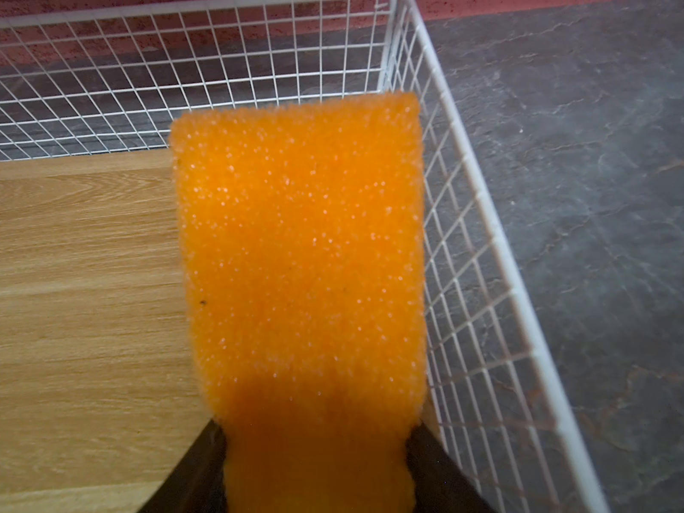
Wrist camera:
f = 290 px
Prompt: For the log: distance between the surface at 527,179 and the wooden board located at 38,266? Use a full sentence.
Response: The direct distance between the surface at 527,179 and the wooden board located at 38,266 works out to 0.289 m.

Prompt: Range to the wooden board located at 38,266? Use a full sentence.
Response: In this image, the depth of the wooden board located at 38,266 is roughly 0.136 m.

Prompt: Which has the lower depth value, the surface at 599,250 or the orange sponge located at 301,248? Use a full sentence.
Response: Between the surface at 599,250 and the orange sponge located at 301,248, the one that comes first in depth is the orange sponge located at 301,248.

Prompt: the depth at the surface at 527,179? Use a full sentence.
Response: From the viewpoint of this photo, the surface at 527,179 is 0.197 m away.

